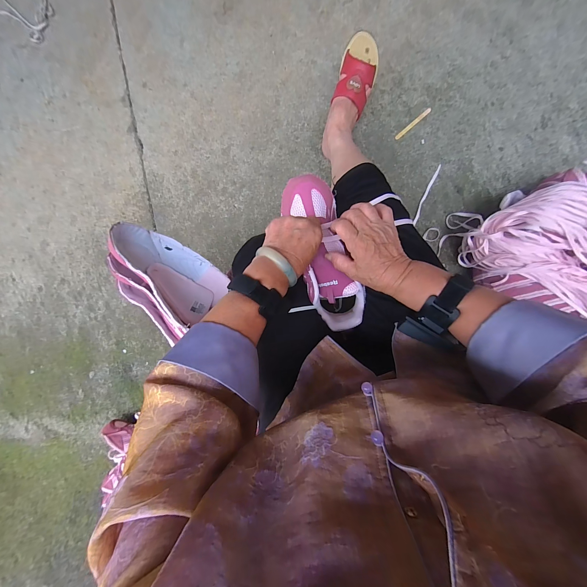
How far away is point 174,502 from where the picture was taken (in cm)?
17.8

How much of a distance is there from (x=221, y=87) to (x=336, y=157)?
0.46 meters

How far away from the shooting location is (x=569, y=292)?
545mm

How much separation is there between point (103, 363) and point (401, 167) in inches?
45.13

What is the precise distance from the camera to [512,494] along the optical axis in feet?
0.56

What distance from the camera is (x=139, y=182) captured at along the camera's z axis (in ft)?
2.68

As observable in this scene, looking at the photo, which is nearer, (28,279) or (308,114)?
(308,114)

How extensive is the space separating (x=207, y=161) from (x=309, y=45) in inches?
16.89

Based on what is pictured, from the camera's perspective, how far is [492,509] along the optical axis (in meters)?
0.17

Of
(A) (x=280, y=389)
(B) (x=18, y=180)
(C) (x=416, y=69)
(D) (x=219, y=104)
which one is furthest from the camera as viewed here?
(B) (x=18, y=180)

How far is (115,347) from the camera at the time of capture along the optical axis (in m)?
0.89

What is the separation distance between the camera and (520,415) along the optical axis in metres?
0.19

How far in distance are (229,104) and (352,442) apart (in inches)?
35.69

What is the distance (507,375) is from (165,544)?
307 millimetres

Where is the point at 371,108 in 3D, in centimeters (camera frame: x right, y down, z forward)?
(21.6, -51.1, 71.1)

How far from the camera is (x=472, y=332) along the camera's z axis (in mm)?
270

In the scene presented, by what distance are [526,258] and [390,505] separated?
62.7 cm

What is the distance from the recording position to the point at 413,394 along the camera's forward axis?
230 millimetres

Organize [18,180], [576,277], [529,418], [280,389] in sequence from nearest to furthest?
[529,418], [280,389], [576,277], [18,180]

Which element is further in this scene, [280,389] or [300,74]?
[300,74]

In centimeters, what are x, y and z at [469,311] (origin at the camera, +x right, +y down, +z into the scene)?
(18.6, 1.9, 27.3)

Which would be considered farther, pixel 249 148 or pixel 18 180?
pixel 18 180

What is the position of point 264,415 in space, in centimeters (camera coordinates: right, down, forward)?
(-4.3, 18.2, 38.3)
